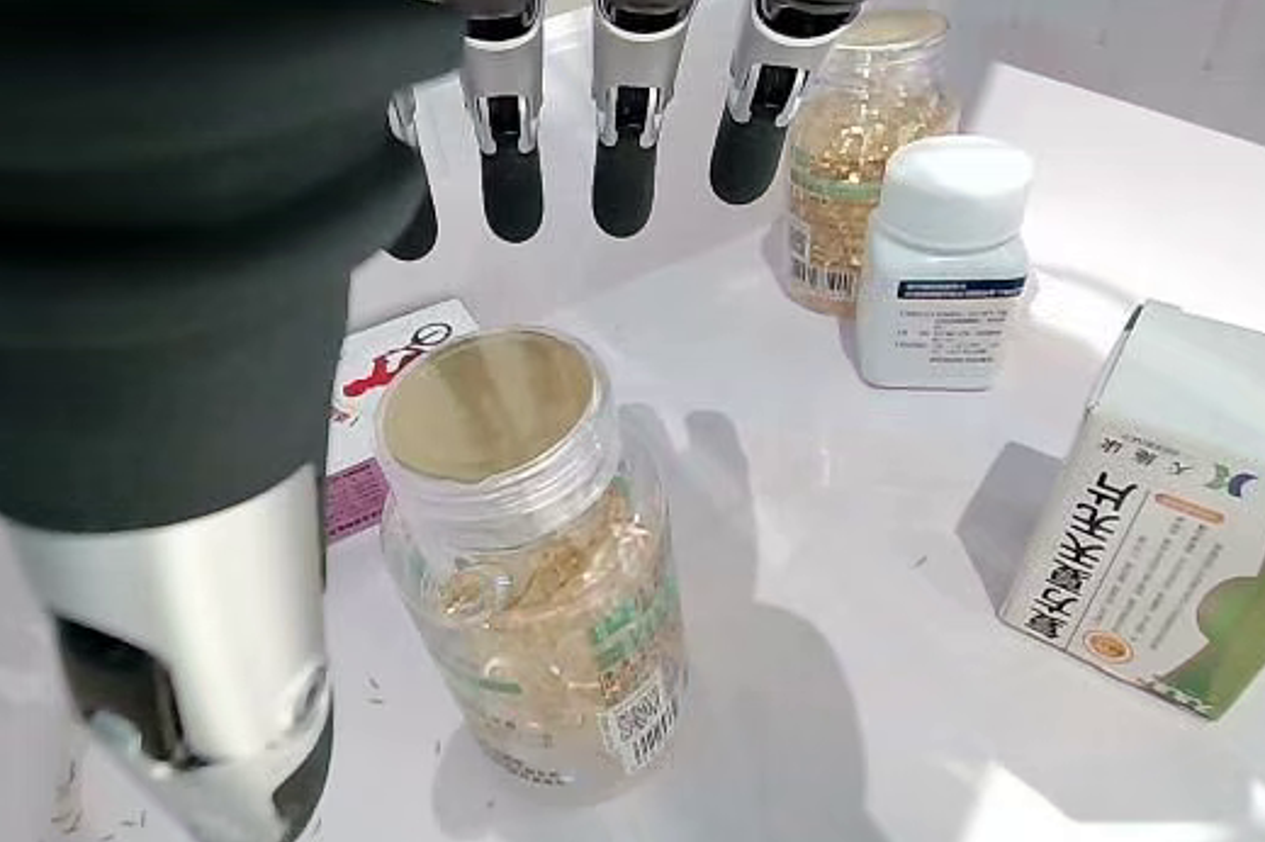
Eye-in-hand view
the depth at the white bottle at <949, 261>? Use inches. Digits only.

8.5

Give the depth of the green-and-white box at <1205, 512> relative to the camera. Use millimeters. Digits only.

136

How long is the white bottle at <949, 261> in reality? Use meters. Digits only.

0.078

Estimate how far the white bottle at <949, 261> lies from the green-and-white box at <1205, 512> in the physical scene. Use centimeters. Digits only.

10.1

